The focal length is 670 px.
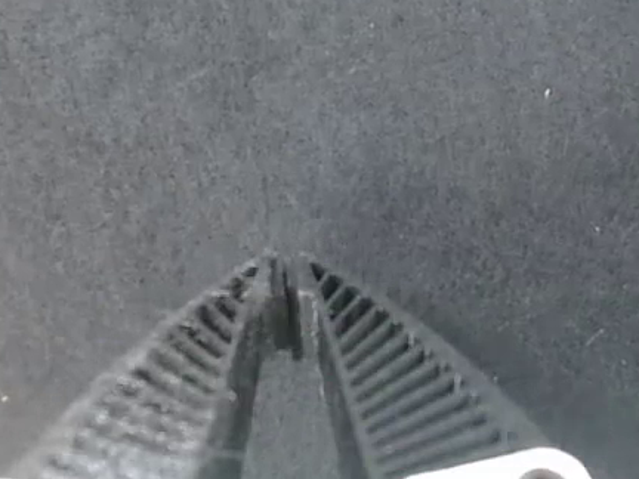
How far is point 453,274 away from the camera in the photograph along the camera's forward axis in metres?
0.142

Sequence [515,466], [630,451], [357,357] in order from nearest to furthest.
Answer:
[515,466] → [357,357] → [630,451]

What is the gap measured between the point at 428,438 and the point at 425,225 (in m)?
0.064

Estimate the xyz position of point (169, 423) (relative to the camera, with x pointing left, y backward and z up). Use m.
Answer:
(0.019, -0.088, -0.023)

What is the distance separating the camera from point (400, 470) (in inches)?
3.23

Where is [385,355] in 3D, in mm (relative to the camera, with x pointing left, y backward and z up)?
(-10, -101, -17)

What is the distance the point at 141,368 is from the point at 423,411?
1.56 inches

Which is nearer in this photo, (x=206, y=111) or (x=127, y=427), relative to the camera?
(x=127, y=427)

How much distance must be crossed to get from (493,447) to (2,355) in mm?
110

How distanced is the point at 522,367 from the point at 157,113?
95mm

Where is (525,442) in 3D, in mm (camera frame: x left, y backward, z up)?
(-25, -84, -25)

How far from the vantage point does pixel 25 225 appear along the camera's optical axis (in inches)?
5.86

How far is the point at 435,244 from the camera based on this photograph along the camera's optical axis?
143 mm

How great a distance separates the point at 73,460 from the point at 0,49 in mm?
104

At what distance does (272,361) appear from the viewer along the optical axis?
0.473 feet

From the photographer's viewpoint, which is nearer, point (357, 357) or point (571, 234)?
point (357, 357)

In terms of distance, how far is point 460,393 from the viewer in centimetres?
9.1

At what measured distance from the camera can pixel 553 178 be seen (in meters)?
0.141

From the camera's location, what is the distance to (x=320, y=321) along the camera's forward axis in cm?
11.0

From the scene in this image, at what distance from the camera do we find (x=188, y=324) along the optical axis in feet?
0.351

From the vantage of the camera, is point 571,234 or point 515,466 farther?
point 571,234

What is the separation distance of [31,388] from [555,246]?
11.5 centimetres

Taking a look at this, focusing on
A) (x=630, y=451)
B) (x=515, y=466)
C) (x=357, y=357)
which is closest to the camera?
(x=515, y=466)
